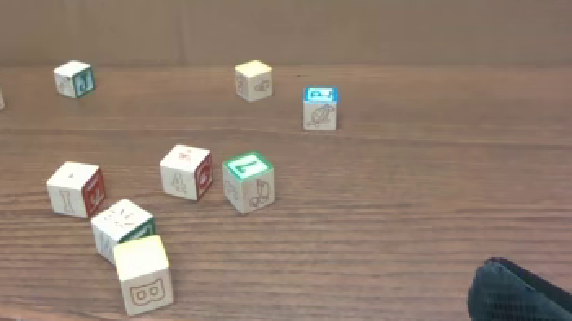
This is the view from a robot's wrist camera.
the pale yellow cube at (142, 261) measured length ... 4.2 centimetres
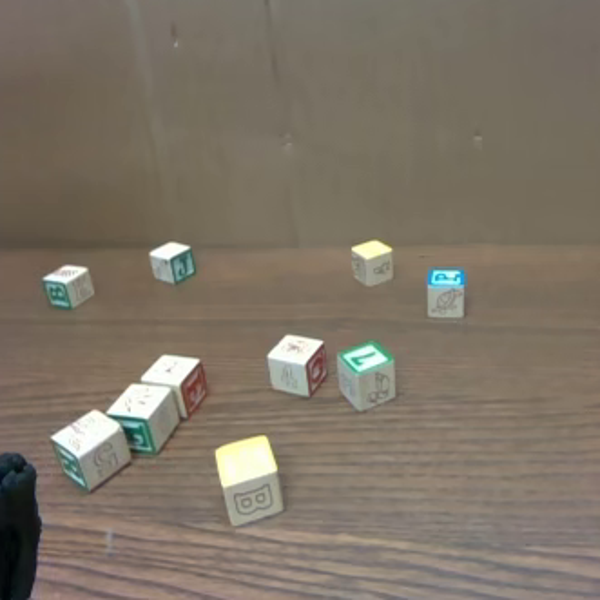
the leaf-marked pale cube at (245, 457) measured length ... 4.2 centimetres
